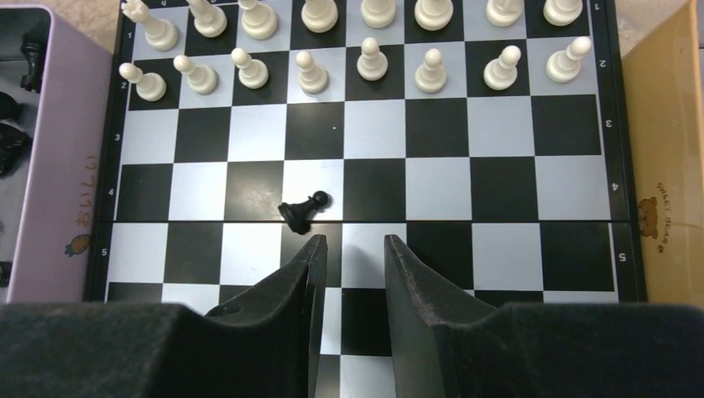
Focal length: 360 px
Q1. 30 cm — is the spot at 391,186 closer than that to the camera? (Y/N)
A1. Y

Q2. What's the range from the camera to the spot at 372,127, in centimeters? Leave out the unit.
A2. 18.6

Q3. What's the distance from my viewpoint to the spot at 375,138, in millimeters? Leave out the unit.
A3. 185

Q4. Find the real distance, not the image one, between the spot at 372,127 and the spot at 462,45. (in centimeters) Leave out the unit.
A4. 6.4

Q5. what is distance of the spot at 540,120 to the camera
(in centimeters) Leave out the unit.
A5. 17.8

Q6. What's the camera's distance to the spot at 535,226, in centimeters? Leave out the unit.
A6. 17.1

